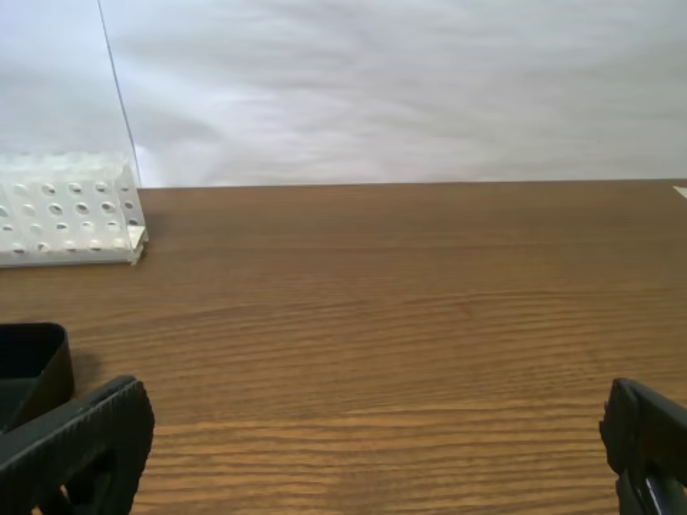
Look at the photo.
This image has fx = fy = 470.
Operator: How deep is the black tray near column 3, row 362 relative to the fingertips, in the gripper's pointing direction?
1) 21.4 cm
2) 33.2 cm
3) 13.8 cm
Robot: 3
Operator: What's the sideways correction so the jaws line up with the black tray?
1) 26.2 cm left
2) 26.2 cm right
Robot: 1
